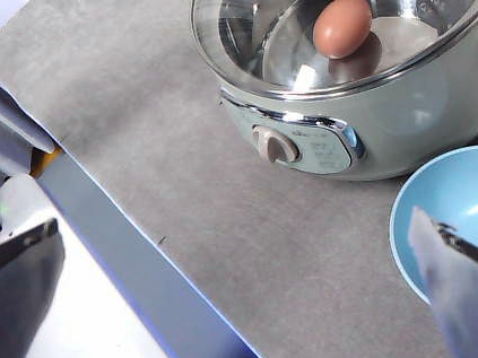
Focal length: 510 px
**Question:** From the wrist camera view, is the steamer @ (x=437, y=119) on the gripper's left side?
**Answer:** Nope

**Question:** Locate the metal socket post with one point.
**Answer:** No metal socket post in view, so I can't say.

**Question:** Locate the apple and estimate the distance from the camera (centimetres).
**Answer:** There isn't an apple in this view.

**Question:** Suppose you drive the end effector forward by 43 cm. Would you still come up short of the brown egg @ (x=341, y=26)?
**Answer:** Nope

